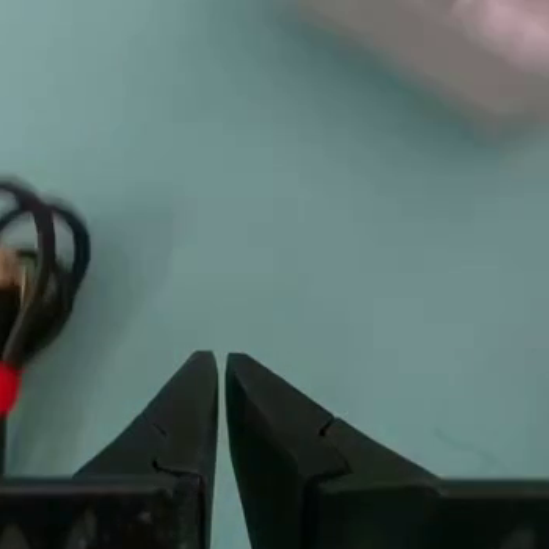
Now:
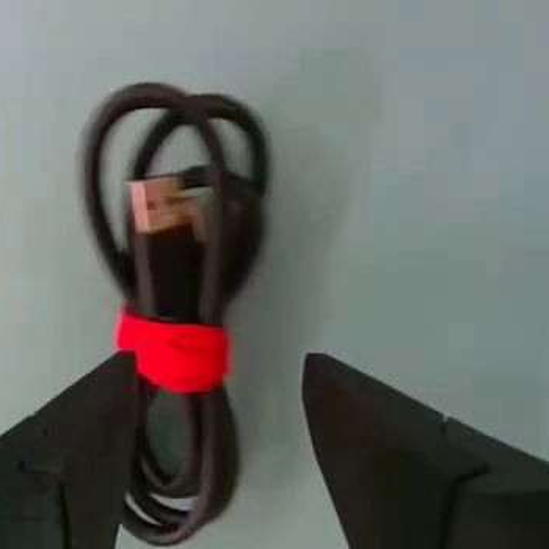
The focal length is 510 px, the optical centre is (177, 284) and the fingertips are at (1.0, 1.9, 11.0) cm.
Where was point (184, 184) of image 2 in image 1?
[19, 255]
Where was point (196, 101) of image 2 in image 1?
[40, 196]
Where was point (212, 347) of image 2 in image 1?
[6, 387]
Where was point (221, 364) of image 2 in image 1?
[9, 401]
